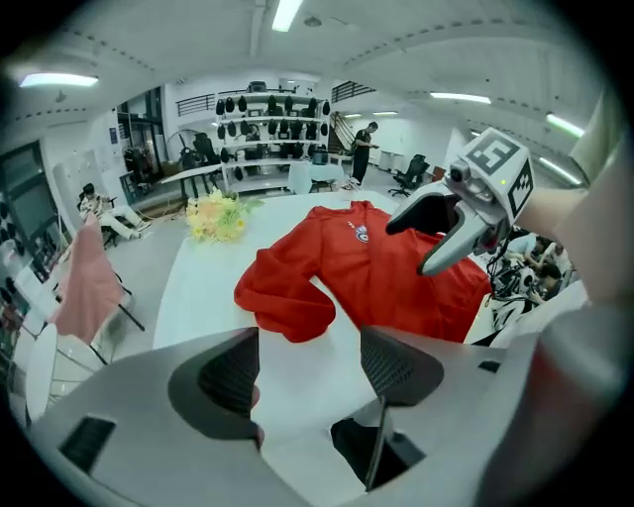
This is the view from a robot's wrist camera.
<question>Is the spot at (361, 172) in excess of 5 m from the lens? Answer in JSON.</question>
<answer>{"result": false}</answer>
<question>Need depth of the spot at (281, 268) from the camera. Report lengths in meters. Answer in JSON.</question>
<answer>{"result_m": 0.20}</answer>
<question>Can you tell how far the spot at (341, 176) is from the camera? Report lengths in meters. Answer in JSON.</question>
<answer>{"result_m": 2.33}</answer>
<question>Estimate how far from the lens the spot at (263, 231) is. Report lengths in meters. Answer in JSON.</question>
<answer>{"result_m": 0.37}</answer>
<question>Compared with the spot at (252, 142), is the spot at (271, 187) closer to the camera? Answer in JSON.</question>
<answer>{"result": false}</answer>
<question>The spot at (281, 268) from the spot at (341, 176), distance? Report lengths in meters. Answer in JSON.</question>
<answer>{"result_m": 2.56}</answer>
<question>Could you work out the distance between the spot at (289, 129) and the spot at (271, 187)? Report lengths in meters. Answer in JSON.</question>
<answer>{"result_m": 1.21}</answer>
